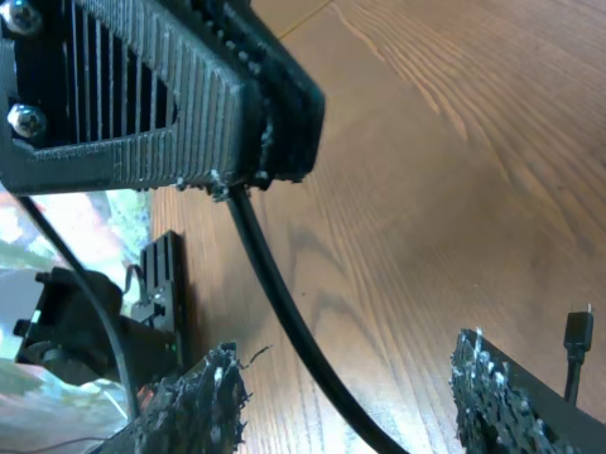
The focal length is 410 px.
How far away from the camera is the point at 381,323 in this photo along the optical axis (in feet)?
1.20

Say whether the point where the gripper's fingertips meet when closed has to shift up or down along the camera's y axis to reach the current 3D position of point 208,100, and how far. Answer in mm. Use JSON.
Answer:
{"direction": "up", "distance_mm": 56}

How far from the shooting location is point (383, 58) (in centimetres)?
58.5

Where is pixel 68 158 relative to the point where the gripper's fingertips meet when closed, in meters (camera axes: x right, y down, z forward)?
(-0.062, -0.051, 0.006)

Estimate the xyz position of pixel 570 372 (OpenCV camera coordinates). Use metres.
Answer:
(0.182, 0.100, 0.265)

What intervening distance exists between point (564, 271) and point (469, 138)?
17.9 centimetres

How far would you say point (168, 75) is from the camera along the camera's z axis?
0.08 metres

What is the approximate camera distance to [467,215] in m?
0.38

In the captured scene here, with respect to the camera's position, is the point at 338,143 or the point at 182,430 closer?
the point at 182,430

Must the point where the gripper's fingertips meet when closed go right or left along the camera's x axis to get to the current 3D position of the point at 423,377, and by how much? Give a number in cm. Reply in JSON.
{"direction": "right", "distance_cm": 9.0}

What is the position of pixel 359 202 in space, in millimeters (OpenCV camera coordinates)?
(64, -28, 460)

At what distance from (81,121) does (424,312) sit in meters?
0.31

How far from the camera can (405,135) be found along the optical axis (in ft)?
1.56

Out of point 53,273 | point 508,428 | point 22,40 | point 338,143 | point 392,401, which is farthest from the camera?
point 338,143

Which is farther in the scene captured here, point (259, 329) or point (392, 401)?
point (259, 329)

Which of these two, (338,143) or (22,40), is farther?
(338,143)

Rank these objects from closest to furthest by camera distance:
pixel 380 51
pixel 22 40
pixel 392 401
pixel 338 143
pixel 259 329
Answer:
pixel 22 40
pixel 392 401
pixel 259 329
pixel 338 143
pixel 380 51

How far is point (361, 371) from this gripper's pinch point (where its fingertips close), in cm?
27.8

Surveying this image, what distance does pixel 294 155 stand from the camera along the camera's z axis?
75mm

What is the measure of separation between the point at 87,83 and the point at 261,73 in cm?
5.0

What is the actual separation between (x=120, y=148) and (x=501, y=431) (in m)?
0.09

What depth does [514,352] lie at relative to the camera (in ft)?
0.96

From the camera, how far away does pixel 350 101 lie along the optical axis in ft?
1.87

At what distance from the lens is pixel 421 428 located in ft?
0.99

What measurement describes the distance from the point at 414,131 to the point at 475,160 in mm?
92

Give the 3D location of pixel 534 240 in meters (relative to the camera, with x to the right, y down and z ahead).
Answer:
(0.194, 0.011, 0.328)

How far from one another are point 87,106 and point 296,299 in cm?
35.7
